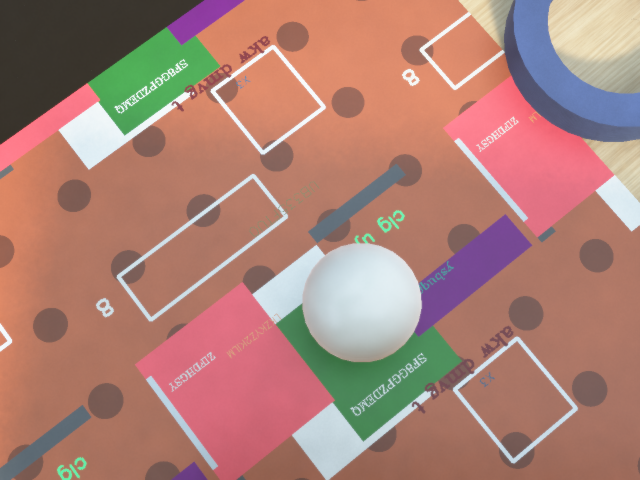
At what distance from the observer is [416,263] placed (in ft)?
1.488

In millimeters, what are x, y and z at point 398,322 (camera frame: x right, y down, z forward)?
(35, 37, 398)

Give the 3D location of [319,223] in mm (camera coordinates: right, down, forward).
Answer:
(0, -9, 458)

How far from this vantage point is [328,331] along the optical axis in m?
0.400

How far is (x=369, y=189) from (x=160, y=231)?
0.111 meters

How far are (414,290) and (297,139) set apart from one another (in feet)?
0.370

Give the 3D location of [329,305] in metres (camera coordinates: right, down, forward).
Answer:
(0.004, 0.030, 0.397)

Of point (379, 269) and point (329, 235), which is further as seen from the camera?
point (329, 235)

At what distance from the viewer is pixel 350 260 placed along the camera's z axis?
402mm

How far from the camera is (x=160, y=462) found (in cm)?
43.2

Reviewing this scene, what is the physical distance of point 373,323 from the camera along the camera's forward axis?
39.3 centimetres

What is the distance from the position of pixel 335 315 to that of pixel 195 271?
9.3 cm

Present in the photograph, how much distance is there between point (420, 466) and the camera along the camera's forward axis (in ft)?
1.417

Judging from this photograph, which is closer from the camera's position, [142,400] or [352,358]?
[352,358]

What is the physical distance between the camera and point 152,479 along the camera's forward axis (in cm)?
43.0

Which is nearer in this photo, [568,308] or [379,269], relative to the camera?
[379,269]

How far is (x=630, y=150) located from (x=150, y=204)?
255 millimetres

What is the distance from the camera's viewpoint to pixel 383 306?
1.291 feet

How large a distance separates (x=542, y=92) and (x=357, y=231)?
11.8cm

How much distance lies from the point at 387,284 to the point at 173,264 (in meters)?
0.120

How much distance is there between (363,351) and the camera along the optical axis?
0.402m
